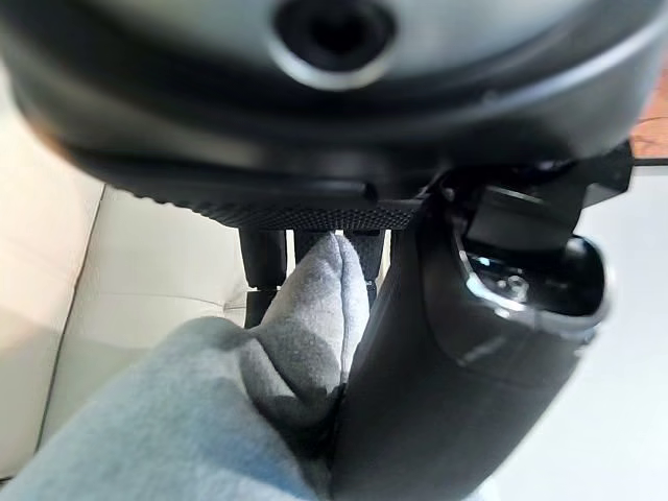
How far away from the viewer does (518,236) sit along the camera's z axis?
6.3 centimetres

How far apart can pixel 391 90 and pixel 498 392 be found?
0.191ft

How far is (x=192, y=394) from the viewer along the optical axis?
0.264 feet

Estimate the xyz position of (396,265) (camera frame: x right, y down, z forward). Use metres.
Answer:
(0.011, 0.001, 0.071)

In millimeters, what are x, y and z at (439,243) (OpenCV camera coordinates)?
(18, -4, 63)

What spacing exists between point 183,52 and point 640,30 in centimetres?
6.4

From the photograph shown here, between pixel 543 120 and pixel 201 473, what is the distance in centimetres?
10.0

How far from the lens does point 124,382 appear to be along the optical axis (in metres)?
0.087

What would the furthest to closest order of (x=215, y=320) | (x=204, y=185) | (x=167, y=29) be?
1. (x=215, y=320)
2. (x=204, y=185)
3. (x=167, y=29)

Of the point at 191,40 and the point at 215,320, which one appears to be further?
the point at 215,320

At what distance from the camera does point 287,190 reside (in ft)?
0.218

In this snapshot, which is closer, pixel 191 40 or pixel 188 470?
pixel 191 40

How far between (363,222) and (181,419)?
67mm

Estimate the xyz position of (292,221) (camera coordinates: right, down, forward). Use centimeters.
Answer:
(-1.5, -1.1, 8.6)

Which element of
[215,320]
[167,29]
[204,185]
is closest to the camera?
[167,29]

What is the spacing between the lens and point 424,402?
0.068 metres

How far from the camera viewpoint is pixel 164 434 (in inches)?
2.82

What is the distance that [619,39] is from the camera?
4.3 cm

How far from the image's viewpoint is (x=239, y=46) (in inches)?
1.82

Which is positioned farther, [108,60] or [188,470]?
[188,470]

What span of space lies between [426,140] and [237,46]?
0.033m

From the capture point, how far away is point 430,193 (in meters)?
0.070
